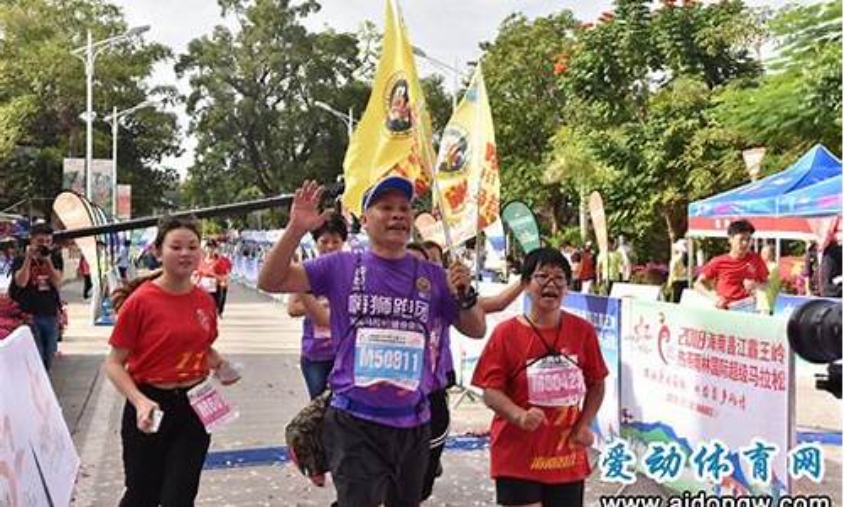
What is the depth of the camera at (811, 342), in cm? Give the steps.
Edges: (837, 298), (837, 399)
Actual span ~ 24.7 cm
Span in pixels = 399 - 298 = 101 px
Focal length ~ 1060 px
Depth = focal length * actual span / span in pixels = 1060 * 24.7 / 101 = 259.2 cm
